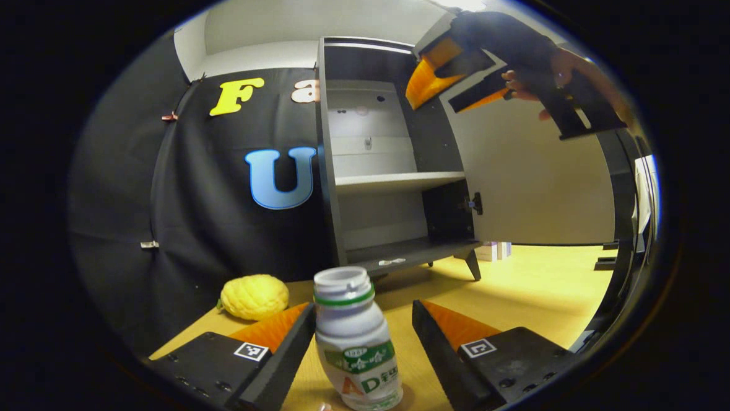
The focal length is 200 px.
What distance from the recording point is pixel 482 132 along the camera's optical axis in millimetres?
391

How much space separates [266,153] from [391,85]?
0.668m

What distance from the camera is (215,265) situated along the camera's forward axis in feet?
2.107

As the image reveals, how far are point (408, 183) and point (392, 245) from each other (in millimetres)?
261

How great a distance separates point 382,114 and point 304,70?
688 mm

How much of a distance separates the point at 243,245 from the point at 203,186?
0.359 meters

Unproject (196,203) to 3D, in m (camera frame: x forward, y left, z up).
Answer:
(0.643, 0.743, 0.020)

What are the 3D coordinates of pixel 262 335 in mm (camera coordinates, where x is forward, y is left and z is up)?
(79, 59, -84)

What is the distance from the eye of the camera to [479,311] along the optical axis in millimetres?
319

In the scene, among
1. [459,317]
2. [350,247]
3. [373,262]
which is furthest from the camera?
[350,247]

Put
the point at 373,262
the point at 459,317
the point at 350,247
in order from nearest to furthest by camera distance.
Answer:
the point at 459,317, the point at 373,262, the point at 350,247

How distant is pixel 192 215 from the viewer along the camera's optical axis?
2.068 feet

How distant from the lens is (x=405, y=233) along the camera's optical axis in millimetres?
712

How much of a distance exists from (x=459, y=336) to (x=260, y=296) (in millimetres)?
440

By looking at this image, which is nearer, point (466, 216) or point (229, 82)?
point (466, 216)

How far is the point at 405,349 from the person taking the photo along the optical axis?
0.256 m

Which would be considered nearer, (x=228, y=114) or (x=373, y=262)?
(x=373, y=262)

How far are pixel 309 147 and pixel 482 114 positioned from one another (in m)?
0.705

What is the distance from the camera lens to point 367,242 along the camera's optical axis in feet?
2.277

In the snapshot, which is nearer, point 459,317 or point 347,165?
point 459,317

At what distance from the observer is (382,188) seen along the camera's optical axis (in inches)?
19.58

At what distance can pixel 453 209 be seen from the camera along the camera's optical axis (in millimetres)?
559

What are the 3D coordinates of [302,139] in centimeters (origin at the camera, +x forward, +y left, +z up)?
(83.0, 28.4, 34.6)
